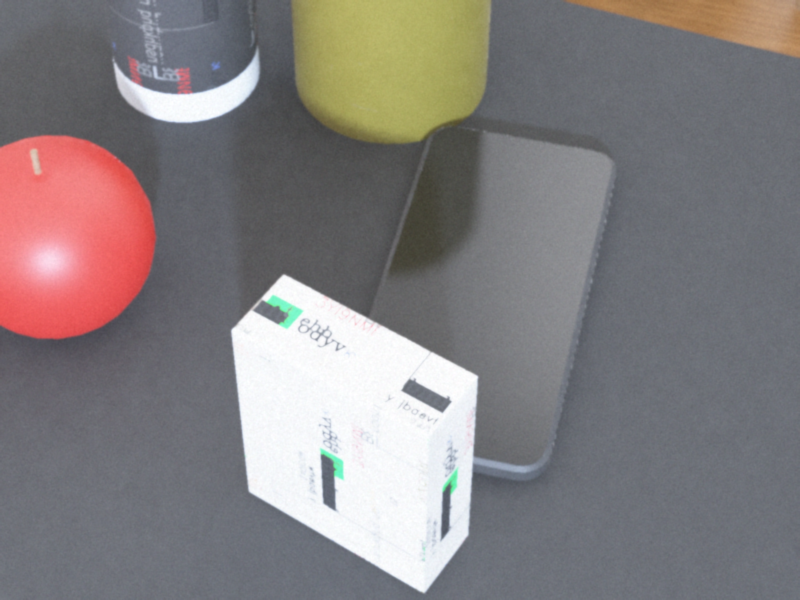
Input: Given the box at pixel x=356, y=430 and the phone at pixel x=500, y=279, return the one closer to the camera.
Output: the box
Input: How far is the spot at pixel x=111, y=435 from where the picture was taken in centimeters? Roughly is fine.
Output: 64 cm
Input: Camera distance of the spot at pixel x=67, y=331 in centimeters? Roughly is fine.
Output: 64 cm
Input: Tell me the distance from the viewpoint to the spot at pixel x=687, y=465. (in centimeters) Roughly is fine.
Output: 63 cm
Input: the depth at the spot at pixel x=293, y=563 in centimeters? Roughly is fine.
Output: 61 cm
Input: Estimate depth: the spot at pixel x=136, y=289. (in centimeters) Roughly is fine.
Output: 65 cm
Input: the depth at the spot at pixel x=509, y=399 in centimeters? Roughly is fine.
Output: 64 cm
